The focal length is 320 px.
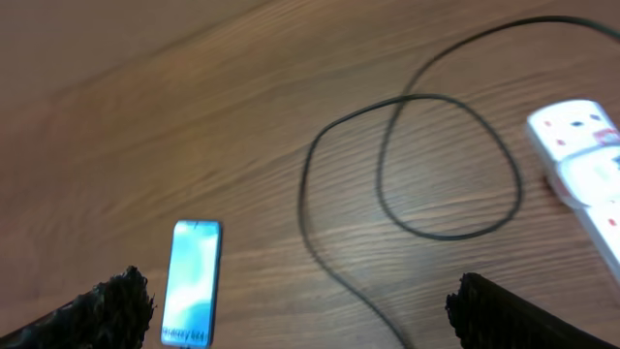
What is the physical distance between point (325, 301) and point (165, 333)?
0.222 meters

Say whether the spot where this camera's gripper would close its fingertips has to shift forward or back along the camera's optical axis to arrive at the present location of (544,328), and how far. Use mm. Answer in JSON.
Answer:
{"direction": "back", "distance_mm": 32}

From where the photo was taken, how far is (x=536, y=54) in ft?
1.211

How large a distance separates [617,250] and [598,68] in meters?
0.201

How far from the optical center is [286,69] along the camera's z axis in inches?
18.34

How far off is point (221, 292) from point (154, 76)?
381 mm

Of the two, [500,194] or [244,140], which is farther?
[244,140]

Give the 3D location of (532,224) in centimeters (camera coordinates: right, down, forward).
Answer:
(23.8, 5.4, 32.9)

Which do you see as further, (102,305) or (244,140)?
(244,140)

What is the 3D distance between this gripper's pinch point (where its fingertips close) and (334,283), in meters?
0.296

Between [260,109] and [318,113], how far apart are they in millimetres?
90

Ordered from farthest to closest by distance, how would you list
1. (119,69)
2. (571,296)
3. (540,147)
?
1. (119,69)
2. (540,147)
3. (571,296)

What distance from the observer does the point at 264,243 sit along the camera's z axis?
1.342ft

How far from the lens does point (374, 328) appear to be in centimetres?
34.8

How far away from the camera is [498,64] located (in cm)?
37.9

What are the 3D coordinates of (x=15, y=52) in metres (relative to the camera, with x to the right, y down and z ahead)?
(-0.529, -0.218, 0.565)

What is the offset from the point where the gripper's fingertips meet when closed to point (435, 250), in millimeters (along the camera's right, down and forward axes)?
(144, 52, 255)

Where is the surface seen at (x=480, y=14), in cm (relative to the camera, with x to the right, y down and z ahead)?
(22.4, -20.5, 40.0)

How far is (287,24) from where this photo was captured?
1.592ft

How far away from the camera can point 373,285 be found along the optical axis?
35.9 centimetres

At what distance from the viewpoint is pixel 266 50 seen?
1.589 ft

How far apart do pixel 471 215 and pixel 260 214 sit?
0.842ft

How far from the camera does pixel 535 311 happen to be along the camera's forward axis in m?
0.068

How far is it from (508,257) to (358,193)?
0.172 m

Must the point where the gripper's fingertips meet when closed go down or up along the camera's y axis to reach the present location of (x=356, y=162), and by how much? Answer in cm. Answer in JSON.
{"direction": "up", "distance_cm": 4.8}

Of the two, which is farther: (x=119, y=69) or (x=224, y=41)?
(x=119, y=69)

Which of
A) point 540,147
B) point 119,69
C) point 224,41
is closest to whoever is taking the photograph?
point 540,147
